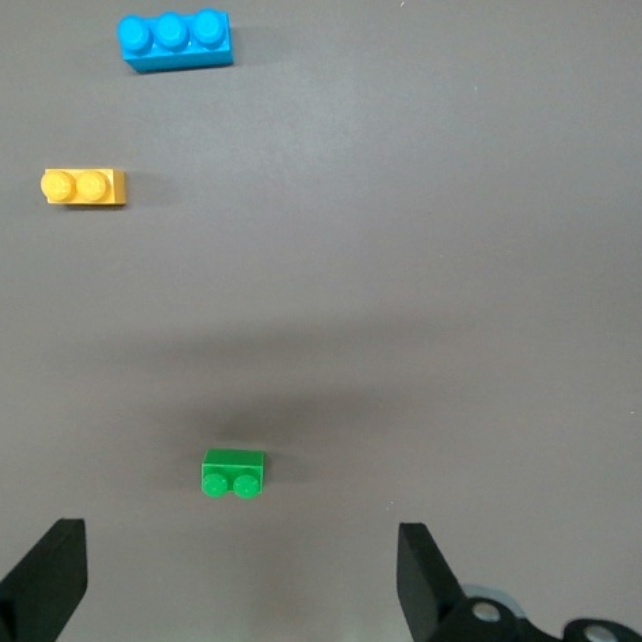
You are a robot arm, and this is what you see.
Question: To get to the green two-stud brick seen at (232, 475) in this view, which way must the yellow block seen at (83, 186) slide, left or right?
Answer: right

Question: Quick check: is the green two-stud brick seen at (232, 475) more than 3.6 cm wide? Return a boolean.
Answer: true

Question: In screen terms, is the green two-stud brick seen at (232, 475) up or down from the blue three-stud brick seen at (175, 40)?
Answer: down

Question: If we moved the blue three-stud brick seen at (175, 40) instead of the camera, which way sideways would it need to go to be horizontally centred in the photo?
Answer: right

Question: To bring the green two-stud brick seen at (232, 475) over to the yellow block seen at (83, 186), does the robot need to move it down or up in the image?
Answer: up

